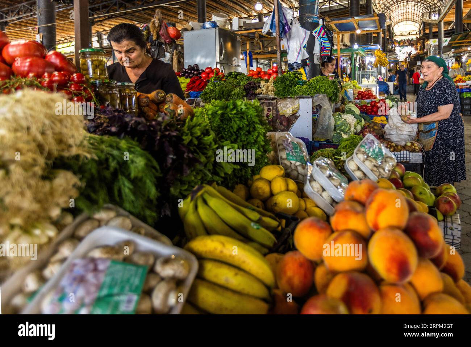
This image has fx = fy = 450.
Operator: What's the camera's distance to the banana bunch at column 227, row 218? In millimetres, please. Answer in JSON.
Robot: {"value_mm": 847}
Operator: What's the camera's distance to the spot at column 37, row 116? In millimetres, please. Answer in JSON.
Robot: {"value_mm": 647}
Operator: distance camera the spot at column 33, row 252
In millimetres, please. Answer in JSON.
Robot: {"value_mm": 621}
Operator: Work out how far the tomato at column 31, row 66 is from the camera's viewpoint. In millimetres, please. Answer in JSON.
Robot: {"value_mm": 973}
